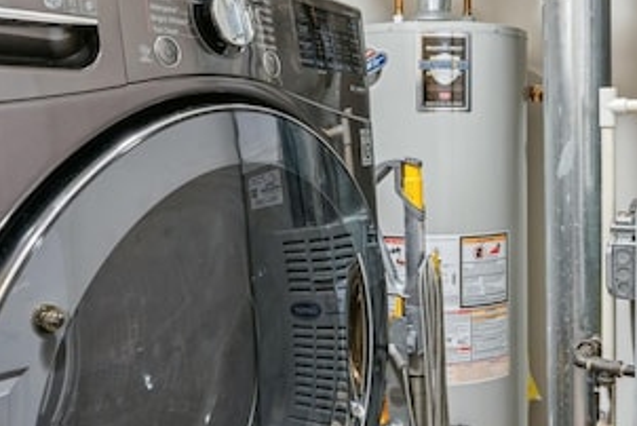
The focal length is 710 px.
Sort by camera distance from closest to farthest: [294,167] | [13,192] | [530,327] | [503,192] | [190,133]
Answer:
[13,192] < [190,133] < [294,167] < [503,192] < [530,327]

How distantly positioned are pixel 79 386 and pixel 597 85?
1.14 metres

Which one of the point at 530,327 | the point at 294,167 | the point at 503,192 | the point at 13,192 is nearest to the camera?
the point at 13,192

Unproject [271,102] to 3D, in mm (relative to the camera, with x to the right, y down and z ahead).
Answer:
(-53, -130, 838)

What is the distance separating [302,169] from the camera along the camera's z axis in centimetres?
89

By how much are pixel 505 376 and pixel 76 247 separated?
1.36m

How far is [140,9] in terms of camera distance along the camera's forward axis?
70cm

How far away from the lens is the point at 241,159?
31.5 inches

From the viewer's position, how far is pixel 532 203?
2047mm

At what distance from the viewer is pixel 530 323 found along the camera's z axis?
211 centimetres

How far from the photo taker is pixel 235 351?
86cm

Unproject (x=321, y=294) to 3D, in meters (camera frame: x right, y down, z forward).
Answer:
(0.01, 0.10, 0.94)

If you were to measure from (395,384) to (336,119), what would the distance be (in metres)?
0.44

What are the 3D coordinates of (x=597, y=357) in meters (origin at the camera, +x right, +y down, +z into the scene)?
(0.54, 0.28, 1.36)

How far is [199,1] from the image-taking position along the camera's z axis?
75 cm

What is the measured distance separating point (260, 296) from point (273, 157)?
17 centimetres

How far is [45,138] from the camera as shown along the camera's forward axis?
621 millimetres

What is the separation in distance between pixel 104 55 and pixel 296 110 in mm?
268

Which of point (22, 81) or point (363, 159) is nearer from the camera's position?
point (22, 81)

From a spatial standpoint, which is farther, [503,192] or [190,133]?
[503,192]

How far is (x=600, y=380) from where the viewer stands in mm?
1352

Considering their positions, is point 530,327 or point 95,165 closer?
point 95,165

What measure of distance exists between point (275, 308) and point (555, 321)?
791 millimetres
